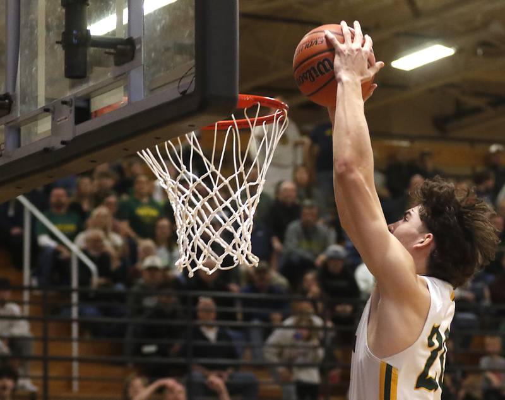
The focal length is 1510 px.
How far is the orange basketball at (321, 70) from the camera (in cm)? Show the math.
Opposite edges: (328, 23), (317, 104)
Physical span ≈ 27.2 cm
Span in pixels = √((328 − 317)² + (104 − 23)²) = 82 px
Distance from the camera = focal length × physical span ÷ span in pixels = 1510 × 27.2 ÷ 82 = 500.9 cm
